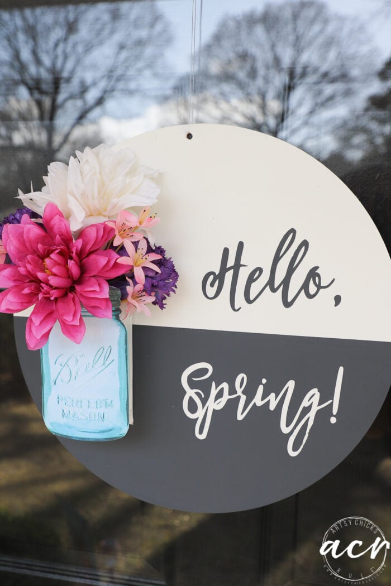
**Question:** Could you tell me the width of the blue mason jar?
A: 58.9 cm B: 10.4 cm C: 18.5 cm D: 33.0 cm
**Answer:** B

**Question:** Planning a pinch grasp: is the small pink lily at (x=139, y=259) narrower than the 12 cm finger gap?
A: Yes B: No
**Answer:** A

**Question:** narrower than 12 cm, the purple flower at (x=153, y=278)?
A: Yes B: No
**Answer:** A

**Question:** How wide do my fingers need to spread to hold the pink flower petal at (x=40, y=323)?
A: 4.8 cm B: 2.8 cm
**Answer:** B

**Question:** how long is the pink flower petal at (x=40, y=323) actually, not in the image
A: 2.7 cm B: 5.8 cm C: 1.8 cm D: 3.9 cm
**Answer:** B

